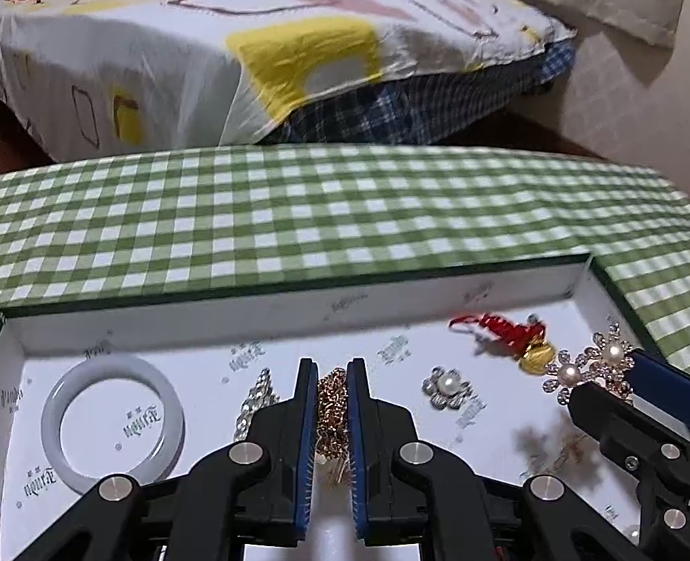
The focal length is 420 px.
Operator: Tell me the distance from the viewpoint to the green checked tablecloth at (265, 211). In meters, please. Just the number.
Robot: 0.302
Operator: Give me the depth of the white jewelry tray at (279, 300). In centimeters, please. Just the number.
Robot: 18.8
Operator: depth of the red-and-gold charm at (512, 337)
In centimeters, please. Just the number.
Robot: 20.2
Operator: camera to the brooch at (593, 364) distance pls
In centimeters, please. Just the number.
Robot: 14.4
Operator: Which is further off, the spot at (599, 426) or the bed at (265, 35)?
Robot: bed at (265, 35)
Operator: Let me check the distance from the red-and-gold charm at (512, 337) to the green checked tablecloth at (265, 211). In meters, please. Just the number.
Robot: 0.192
